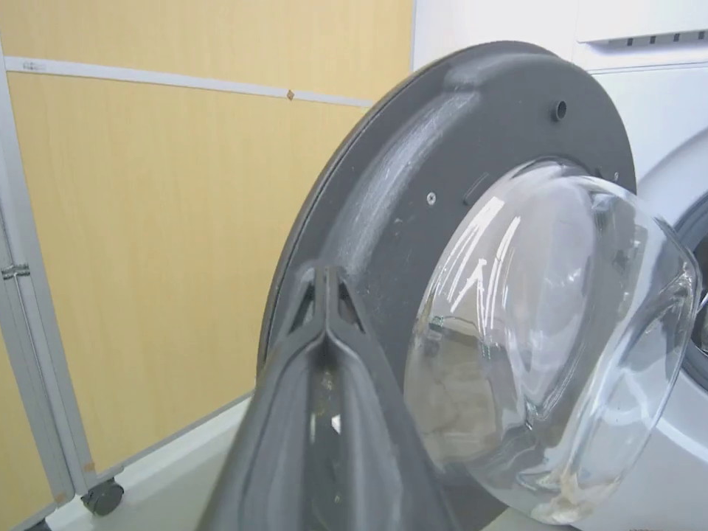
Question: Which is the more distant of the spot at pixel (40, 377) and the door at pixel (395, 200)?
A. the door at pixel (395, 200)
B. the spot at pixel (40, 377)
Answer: B

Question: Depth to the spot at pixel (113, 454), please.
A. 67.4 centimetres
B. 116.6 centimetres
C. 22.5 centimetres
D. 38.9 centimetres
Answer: A

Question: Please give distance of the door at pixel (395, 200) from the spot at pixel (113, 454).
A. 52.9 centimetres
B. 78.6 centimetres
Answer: B

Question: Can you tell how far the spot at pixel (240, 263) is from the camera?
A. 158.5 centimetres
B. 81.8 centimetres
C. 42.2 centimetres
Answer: B

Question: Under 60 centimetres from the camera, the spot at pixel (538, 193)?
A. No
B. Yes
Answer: B

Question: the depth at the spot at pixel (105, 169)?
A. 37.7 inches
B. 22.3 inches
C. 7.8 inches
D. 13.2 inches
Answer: B

